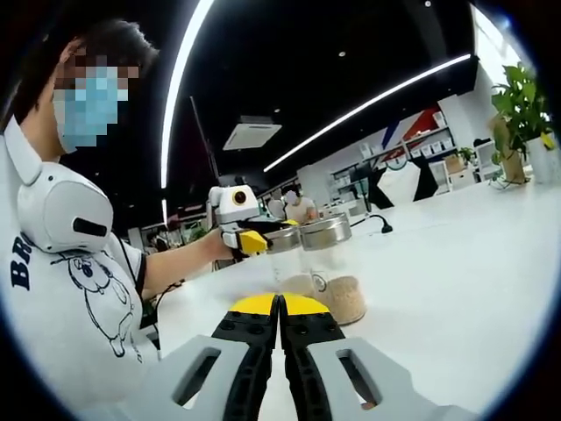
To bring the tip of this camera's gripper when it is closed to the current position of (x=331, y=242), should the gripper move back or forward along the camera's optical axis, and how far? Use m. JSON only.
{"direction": "forward", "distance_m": 0.045}

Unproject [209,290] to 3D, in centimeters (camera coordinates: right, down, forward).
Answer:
(-19.0, 22.1, 44.9)

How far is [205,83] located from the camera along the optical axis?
198.9 cm

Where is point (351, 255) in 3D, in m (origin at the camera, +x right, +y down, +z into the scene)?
(0.074, 0.047, 0.176)

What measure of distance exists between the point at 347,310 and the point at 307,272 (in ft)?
0.218

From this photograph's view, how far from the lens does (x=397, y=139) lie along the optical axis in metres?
4.120

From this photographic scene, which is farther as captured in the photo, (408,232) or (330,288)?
(408,232)

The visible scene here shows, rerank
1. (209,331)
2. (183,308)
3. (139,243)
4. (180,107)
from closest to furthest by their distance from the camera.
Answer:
(209,331), (183,308), (180,107), (139,243)

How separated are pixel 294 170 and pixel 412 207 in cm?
542.3

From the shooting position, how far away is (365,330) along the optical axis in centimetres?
14.9

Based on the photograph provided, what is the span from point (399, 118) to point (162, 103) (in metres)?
5.534

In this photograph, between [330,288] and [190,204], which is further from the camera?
[190,204]

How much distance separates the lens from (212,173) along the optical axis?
1061 millimetres

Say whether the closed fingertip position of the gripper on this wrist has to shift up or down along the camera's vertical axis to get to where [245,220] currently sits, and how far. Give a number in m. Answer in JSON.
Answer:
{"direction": "up", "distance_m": 0.036}

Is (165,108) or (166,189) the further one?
(166,189)

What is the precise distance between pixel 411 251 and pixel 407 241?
0.071m

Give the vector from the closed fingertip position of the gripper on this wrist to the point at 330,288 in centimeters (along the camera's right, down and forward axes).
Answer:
(4.1, 2.5, 4.4)

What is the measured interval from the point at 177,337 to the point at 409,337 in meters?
0.312

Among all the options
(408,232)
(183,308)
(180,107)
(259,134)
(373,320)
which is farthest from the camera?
(259,134)

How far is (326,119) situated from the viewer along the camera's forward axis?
153.28 inches

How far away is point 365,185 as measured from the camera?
371.2cm

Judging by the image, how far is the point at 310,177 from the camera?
5.565 metres

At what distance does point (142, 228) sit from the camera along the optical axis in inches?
175.17

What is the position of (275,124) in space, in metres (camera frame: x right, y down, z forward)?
(-0.065, -1.627, 3.271)

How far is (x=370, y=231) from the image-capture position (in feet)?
1.953

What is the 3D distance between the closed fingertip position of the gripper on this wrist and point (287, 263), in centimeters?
10.0

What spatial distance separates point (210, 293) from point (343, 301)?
1.215 ft
